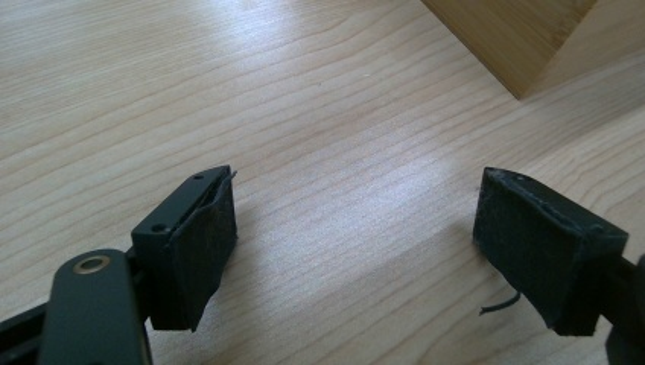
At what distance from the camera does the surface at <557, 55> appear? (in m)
0.112

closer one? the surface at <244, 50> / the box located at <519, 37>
box located at <519, 37>

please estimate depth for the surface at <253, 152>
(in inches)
4.7

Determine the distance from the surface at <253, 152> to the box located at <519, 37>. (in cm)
10.6

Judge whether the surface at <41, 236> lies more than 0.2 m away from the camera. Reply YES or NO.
NO

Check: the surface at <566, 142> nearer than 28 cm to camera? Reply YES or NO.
YES

